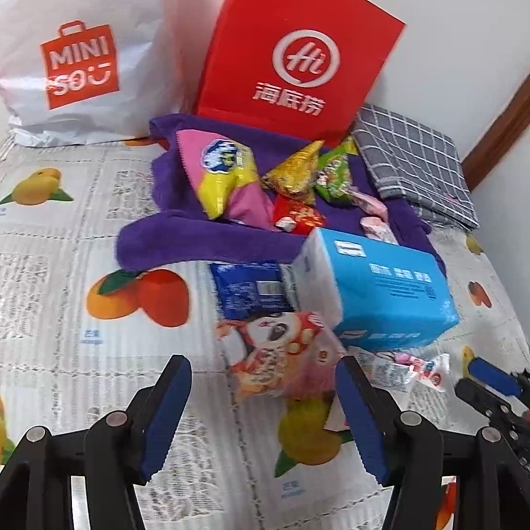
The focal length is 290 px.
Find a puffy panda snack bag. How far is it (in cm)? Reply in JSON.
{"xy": [288, 354], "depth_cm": 16.9}
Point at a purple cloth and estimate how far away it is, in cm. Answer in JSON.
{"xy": [142, 244], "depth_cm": 21.2}
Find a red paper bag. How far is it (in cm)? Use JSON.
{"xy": [298, 50], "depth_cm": 27.1}
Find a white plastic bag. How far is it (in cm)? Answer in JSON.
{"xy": [66, 78], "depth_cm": 20.4}
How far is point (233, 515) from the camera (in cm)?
14.1
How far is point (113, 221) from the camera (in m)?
0.24
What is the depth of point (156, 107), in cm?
29.3
